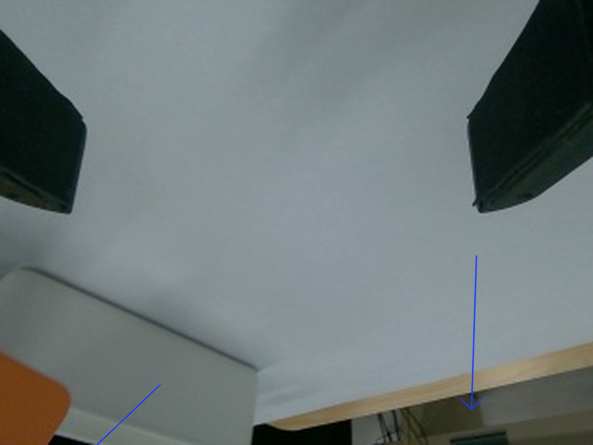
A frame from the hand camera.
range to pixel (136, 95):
21.2 centimetres
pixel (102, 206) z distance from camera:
28.2 centimetres
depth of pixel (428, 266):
28.3 centimetres
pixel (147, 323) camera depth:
39.1 centimetres
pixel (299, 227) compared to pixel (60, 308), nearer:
pixel (299, 227)
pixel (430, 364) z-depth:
39.7 centimetres
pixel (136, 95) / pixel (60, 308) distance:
22.5 centimetres
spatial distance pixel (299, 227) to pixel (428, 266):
9.8 centimetres
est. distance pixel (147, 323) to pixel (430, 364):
28.1 centimetres
